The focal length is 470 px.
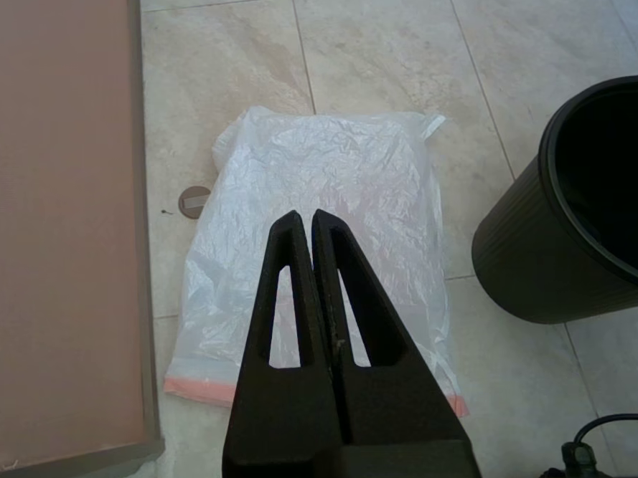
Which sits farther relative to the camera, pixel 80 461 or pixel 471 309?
pixel 471 309

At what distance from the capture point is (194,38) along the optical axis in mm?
871

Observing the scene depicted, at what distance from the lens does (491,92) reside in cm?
87.4

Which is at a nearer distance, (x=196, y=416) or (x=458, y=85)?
(x=196, y=416)

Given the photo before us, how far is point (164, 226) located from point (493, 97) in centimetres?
61.7

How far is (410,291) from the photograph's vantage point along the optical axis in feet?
2.030

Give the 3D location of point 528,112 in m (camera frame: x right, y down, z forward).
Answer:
(0.364, -0.223, 0.863)

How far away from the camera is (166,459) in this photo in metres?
0.607

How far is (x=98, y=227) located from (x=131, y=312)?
11.9 centimetres

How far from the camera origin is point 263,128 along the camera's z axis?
682mm

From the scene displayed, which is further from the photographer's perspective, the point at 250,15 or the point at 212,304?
the point at 250,15

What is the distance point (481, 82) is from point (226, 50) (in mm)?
471

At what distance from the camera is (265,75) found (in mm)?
850

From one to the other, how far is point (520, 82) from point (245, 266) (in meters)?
0.623

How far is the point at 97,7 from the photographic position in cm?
62.7

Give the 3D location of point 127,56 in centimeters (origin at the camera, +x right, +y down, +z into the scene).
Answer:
(-31.0, -29.6, 72.9)

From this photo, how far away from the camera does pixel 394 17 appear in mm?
928

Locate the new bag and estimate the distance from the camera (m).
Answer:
(327, 198), 0.664 m
